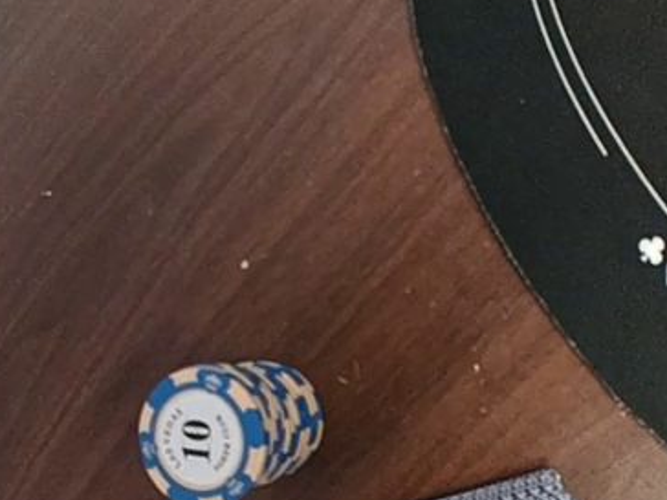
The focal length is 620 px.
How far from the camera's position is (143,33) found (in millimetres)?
265

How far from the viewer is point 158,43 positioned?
0.855ft

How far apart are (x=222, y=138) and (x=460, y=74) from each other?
94 millimetres

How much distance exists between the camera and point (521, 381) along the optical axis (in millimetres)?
187

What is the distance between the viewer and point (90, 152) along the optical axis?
10.20 inches

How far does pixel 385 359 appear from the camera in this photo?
7.93 inches

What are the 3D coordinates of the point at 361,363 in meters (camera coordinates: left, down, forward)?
(-0.009, 0.038, 0.204)

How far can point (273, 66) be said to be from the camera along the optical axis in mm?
239

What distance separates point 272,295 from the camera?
21.8 centimetres

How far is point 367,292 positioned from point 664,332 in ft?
0.33

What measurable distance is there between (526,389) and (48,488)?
0.652 feet

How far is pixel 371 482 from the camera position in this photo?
194 millimetres

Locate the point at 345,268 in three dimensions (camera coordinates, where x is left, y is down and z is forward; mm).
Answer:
(-4, 6, 212)

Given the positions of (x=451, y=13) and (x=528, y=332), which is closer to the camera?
(x=528, y=332)

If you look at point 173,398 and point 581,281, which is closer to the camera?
point 173,398

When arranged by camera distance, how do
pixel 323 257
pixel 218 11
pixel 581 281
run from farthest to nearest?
pixel 218 11 → pixel 323 257 → pixel 581 281

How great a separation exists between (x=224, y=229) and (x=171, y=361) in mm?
54

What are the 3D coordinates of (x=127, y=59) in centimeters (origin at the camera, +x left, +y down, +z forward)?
(9.4, -8.9, 26.5)

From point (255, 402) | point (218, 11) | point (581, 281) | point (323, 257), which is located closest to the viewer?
point (255, 402)

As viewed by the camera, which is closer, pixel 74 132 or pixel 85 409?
pixel 85 409

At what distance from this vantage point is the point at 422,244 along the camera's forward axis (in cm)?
20.6

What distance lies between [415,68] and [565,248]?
8.6 centimetres

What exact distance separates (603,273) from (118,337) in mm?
182
